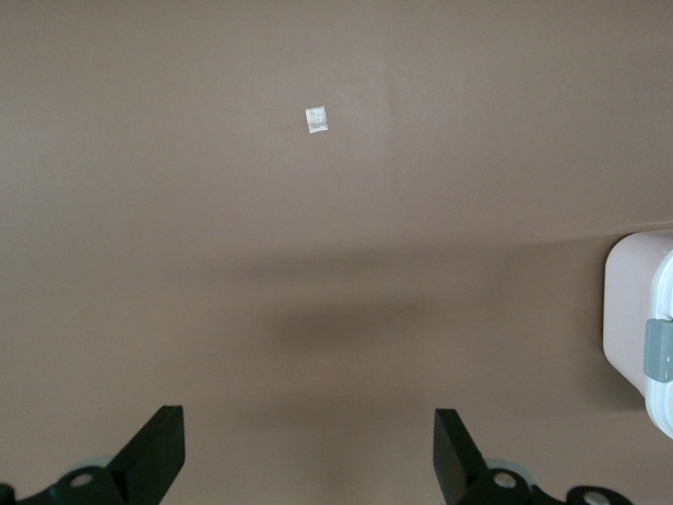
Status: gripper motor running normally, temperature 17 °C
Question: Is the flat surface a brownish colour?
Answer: Yes, it is

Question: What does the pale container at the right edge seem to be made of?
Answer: Plastic, by the look of it

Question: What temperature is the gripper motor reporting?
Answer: The gripper motor is reporting 17 °C.

Question: Is it the spot at pixel (574, 235) or the spot at pixel (494, 483) that's closer to the camera?
Answer: spot at pixel (494, 483)

Question: How far is the small white scrap located at (316, 120) from me, looking through this camera (centimeters)?
Answer: 55.1

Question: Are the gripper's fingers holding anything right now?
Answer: No, nothing

